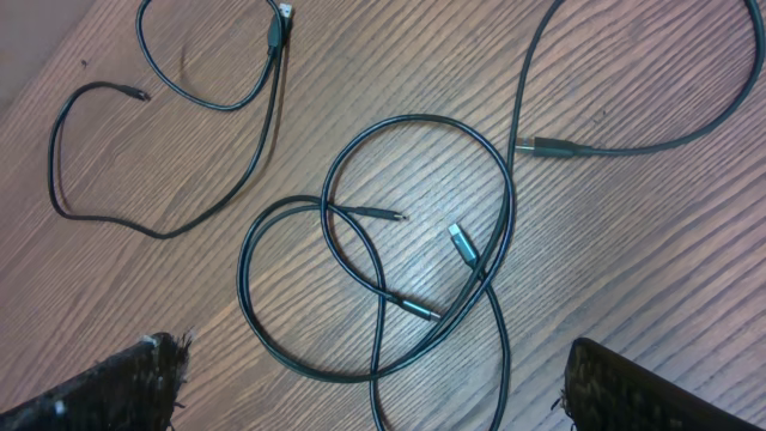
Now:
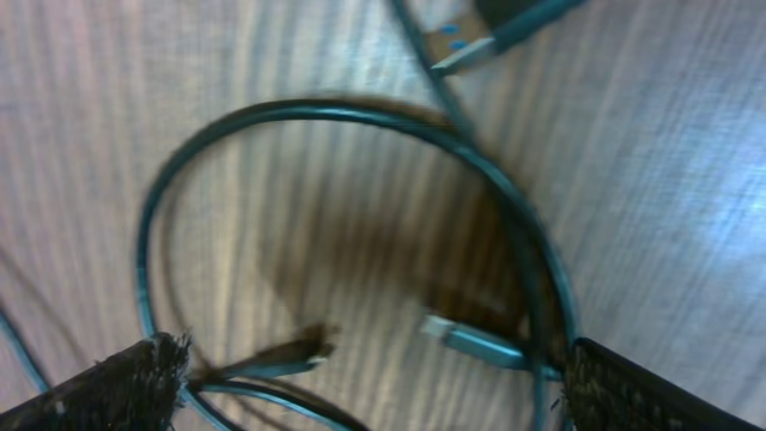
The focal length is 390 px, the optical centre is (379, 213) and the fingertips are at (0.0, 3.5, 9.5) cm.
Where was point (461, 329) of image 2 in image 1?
[461, 236]
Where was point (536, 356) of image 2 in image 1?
[479, 263]
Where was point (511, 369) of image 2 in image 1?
[467, 264]
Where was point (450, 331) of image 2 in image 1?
[458, 234]
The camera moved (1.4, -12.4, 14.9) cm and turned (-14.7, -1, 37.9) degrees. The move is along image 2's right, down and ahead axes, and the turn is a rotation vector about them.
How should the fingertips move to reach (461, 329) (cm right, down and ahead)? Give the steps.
Match in image 1: (461, 236)
Lens distortion: small
Without the rotation = (461, 236) rotated by (14.7, 1, -37.9) degrees = (434, 82)
Parallax in y = 82 − 329 = -247 px
Pixels from centre = 82 − 213 = -131 px
Depth = (focal length × move down − pixels from centre × move ahead) / parallax = (390 × (-12.4) − (-131) × 14.9) / (-247) = (-4836 − (-1951.9)) / (-247) = -2884.1 / (-247) = 11.7 cm
Right of the camera = (x − centre x) × depth / focal length = (461 − 379) × 11.7 / 390 = 2.5 cm
Down from the camera = (y − centre y) × depth / focal length = (329 − 213) × 11.7 / 390 = 3.5 cm
From the fingertips = (right, down, depth) − fingertips = (2.5, 3.5, 11.7) − (0.0, 3.5, 9.5) = (2.5, 0.0, 2.2) cm
Would closing now pinch that exact spot? no
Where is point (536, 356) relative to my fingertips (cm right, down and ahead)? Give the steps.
Match in image 1: (479, 263)
Lens distortion: small
Without the rotation = (479, 263) rotated by (14.7, 1, -37.9) degrees = (465, 93)
Parallax in y = 93 − 356 = -263 px
Pixels from centre = 93 − 213 = -120 px
Depth = (focal length × move down − pixels from centre × move ahead) / parallax = (390 × (-12.4) − (-120) × 14.9) / (-263) = (-4836 − (-1788)) / (-263) = -3048 / (-263) = 11.6 cm
Right of the camera = (x − centre x) × depth / focal length = (536 − 379) × 11.6 / 390 = 4.7 cm
Down from the camera = (y − centre y) × depth / focal length = (356 − 213) × 11.6 / 390 = 4.3 cm
From the fingertips = (right, down, depth) − fingertips = (4.7, 4.3, 11.6) − (0.0, 3.5, 9.5) = (4.7, 0.8, 2.1) cm
Would closing now pinch that exact spot? no
